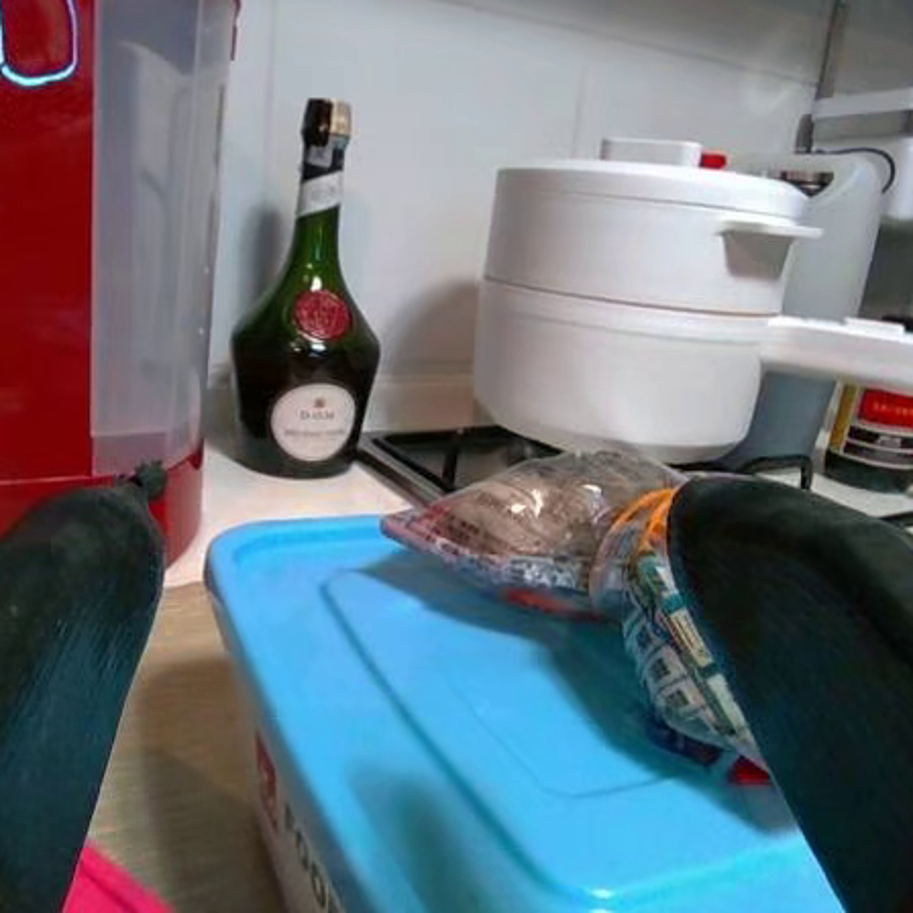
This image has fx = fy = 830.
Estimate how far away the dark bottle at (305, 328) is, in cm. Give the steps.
True span ~ 23.2 cm
Endpoints: (305, 115), (305, 475)
Span in the image = 475 - 115 = 360 px
Depth = focal length * true span / span in the image = 830 * 23.2 / 360 = 53.5 cm
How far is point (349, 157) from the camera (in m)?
0.619
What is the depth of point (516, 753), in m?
0.168
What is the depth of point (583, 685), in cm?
19.3
